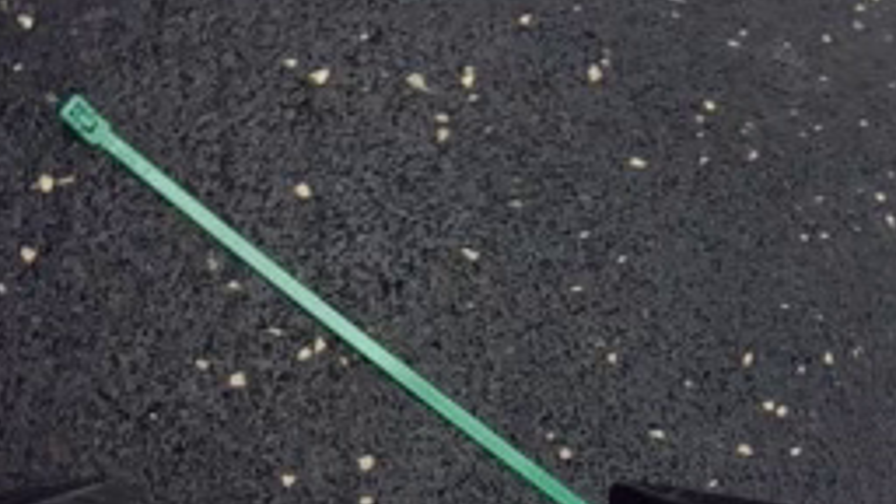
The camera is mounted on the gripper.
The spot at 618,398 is 0 mm above the table.
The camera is 220 mm above the table.
